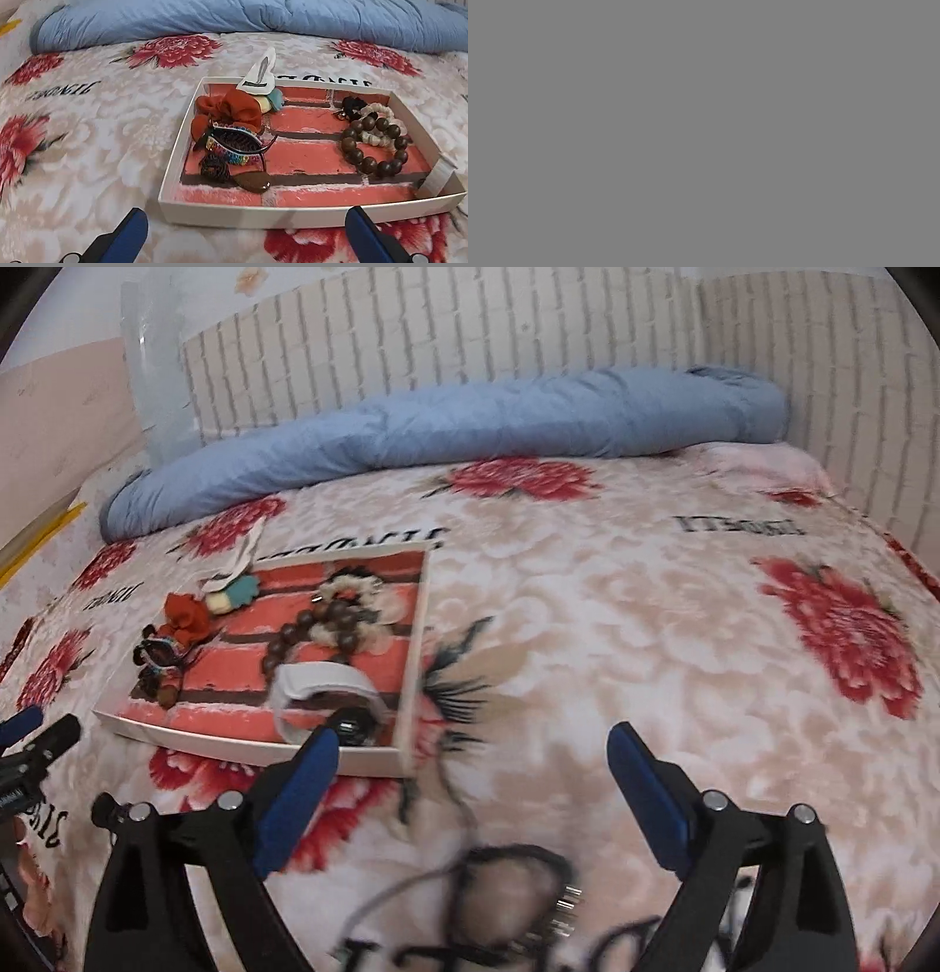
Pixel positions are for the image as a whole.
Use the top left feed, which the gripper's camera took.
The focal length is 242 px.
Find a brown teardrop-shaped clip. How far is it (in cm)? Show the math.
Pixel: (252, 183)
Endpoints: (234, 182), (271, 182)
Apparent size = 271 - 234 = 37 px
Actual size ≈ 3.7 cm
Depth = focal length * actual size / apparent size = 242 * 3.7 / 37 = 24.2 cm
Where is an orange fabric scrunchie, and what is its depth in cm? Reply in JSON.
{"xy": [229, 113], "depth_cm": 28.1}
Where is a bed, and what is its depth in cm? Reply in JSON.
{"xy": [50, 136], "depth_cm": 30.0}
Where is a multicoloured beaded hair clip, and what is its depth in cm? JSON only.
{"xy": [233, 144], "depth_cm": 25.2}
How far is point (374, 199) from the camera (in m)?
0.227
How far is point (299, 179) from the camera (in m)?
0.251
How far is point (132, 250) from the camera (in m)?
0.090
